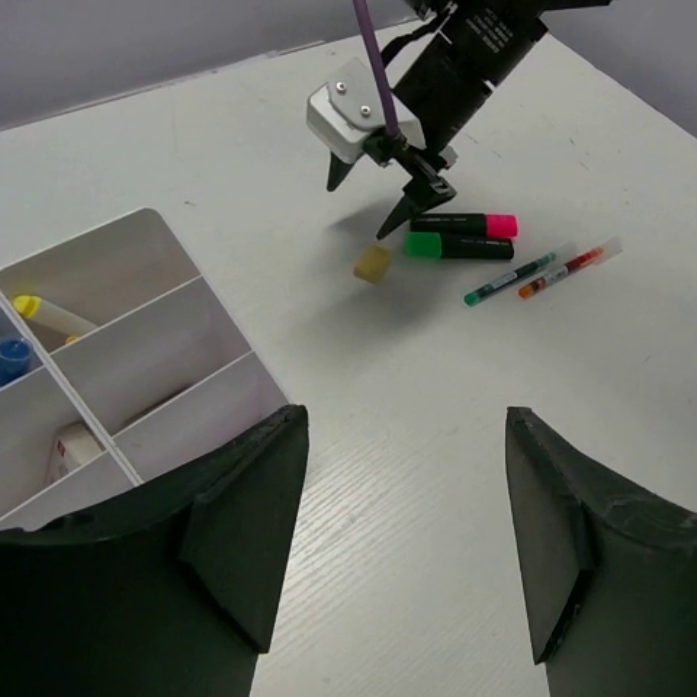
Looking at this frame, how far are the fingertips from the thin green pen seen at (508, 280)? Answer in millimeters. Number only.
400
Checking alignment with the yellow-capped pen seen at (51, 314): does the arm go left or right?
left
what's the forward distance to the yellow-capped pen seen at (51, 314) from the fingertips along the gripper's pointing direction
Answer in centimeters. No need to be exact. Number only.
14
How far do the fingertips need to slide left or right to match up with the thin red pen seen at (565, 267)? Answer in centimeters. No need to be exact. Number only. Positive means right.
14
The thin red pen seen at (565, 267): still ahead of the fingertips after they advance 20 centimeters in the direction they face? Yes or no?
Yes.
